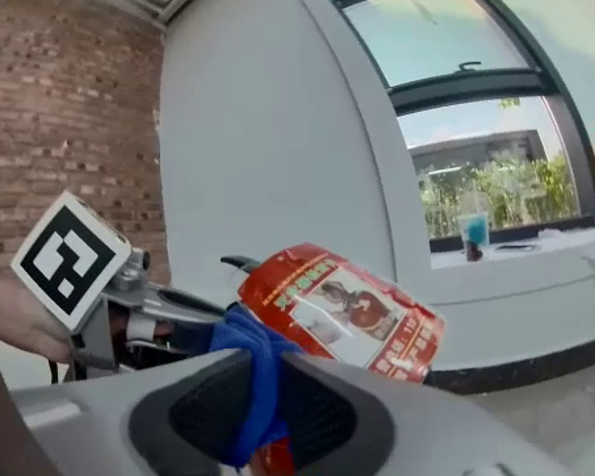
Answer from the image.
- I want to know how far the spot at (x=277, y=245) is from the camera. Answer in a sentence.
- The spot at (x=277, y=245) sits about 26.5in away.
- What depth does the camera see the spot at (x=436, y=216) at? Tell me briefly.
- Roughly 30.0in.
- For this image, determine the depth of the spot at (x=365, y=162). Tell me briefly.
- Roughly 21.9in from the viewpoint.
- Tell me which of the spot at (x=100, y=190) and the spot at (x=254, y=391) is more distant from the lens. Answer in a sentence.
- The farther one is the spot at (x=100, y=190).
- distance camera the spot at (x=184, y=187)
Answer in a sentence.
- The depth is 34.5in.
- What's the z-distance of the spot at (x=439, y=174) from the camera? Tell me briefly.
- 30.1in, roughly.
- How much distance lies between the spot at (x=277, y=245) and the spot at (x=365, y=162), point to point? Tell me briefly.
- Roughly 14.9in.
